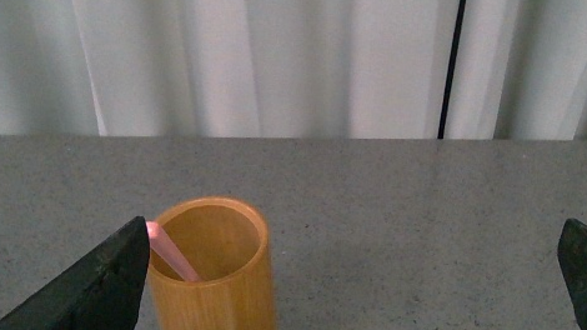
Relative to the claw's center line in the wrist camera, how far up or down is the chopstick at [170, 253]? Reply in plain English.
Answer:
The TCP, moving up or down in the tool frame to center on the chopstick at [170, 253], needs to go 10.4 centimetres down.
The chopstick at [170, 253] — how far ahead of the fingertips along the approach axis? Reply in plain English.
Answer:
In the pointing direction, the distance still to close between the jaws and the chopstick at [170, 253] is 9.7 centimetres.
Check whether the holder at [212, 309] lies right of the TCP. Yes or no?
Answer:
No.
